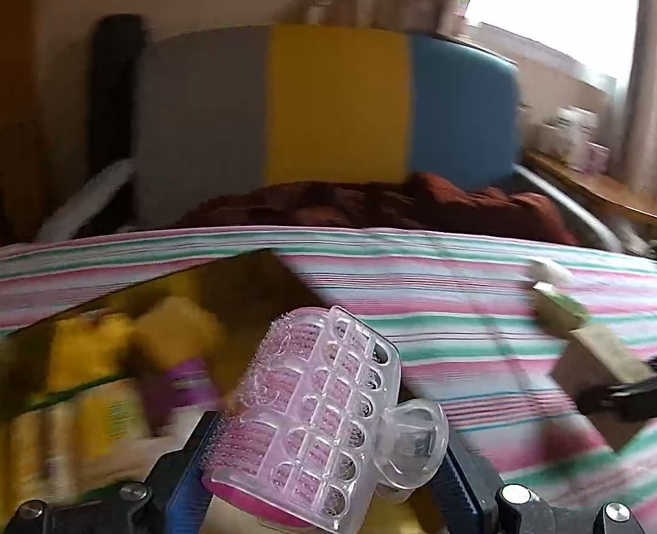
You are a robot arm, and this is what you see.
Q: Distance between the surface at (546,361) and the surface at (516,39) please
Options: 1.405 metres | 0.767 metres
A: 1.405 metres
Q: depth of the surface at (429,440)
Options: 0.300 metres | 0.048 metres | 0.088 metres | 0.163 metres
A: 0.088 metres
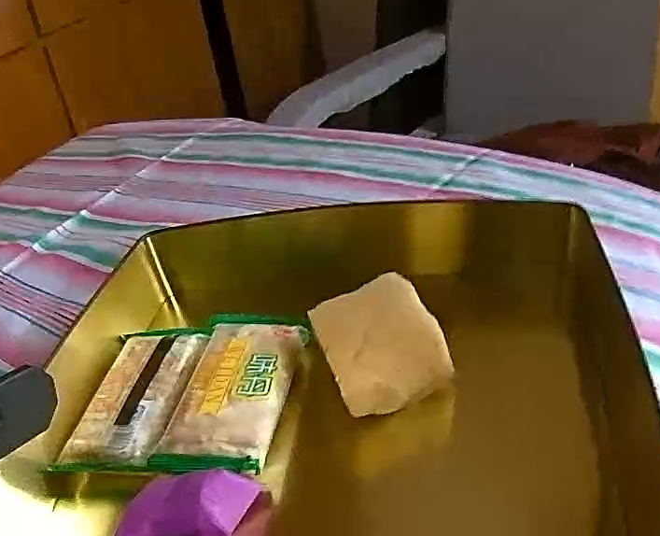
Q: Distance between the surface at (474,426) and the surface at (421,535) please
Options: 0.062 metres | 0.110 metres | 0.035 metres
A: 0.062 metres
Q: depth of the surface at (474,426)
Options: 0.431 metres | 0.732 metres | 0.254 metres
A: 0.254 metres
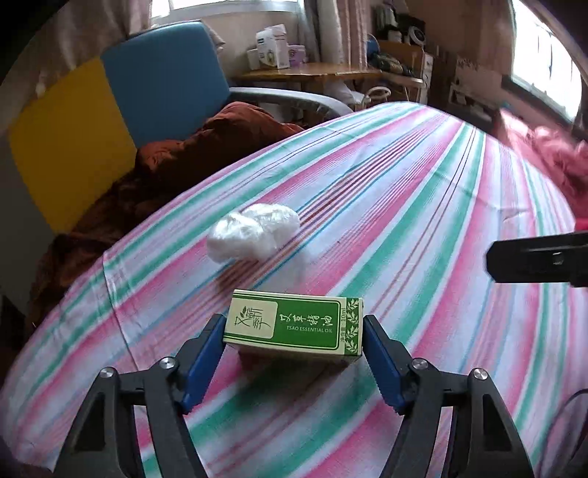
Q: Distance between the surface at (193,305) and the surface at (314,375) please
Options: 0.050 metres | 0.096 metres
A: 0.096 metres
Q: depth of the surface at (174,270)
Options: 0.168 metres | 0.291 metres | 0.097 metres
A: 0.168 metres
